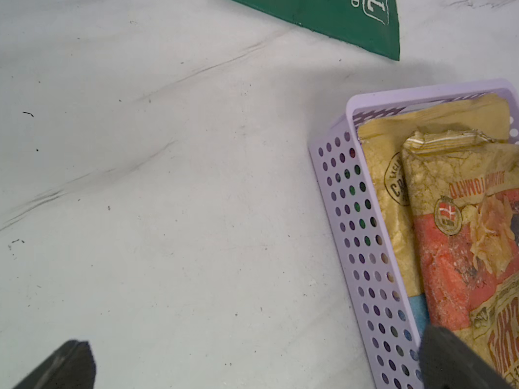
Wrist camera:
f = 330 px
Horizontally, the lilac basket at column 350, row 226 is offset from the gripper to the right.
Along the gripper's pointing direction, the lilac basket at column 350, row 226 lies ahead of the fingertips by 18.6 cm.
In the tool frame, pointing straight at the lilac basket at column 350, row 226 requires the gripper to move down.
